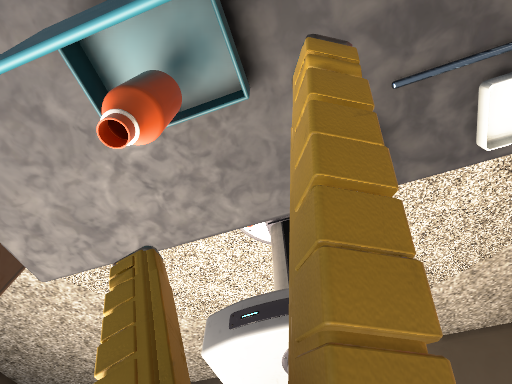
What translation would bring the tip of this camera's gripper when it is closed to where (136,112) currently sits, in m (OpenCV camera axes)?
(-0.109, -0.081, 0.108)

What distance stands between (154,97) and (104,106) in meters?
0.04

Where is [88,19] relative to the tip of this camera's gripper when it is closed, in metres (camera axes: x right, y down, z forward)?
(-0.122, -0.131, 0.061)

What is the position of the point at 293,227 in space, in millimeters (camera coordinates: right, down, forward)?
(8, 8, 65)

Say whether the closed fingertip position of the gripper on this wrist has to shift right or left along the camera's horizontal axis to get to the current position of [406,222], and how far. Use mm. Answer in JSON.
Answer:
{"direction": "right", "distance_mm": 18}

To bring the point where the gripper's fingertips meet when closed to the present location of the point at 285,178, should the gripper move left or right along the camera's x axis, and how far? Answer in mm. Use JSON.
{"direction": "right", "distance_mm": 38}

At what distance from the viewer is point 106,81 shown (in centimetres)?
37.5

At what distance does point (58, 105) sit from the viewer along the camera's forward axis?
39.9 centimetres

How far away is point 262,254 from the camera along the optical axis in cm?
162.0

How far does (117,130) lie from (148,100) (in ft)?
0.17

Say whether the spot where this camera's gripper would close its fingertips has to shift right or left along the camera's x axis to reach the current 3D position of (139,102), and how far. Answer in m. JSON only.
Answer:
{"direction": "left", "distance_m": 0.108}

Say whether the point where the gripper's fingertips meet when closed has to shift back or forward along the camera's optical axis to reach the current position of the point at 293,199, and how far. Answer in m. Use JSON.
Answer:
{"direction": "back", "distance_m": 0.070}

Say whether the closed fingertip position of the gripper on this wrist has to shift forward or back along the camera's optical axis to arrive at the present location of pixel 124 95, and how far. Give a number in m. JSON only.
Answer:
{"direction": "forward", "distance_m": 0.110}

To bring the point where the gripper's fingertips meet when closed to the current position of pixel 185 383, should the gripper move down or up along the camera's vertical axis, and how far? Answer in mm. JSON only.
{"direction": "down", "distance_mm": 44}

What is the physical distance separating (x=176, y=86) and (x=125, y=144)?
4.69 inches

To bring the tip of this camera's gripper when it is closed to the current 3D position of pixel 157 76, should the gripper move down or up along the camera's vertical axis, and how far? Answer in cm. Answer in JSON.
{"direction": "up", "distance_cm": 13.3}

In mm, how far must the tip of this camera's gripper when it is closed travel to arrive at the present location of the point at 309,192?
84

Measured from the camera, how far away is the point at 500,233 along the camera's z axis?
1.54 m

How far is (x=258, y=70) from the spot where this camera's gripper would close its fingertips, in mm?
290

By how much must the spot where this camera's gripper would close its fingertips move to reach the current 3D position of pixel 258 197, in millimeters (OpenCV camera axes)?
(-4, -5, 336)
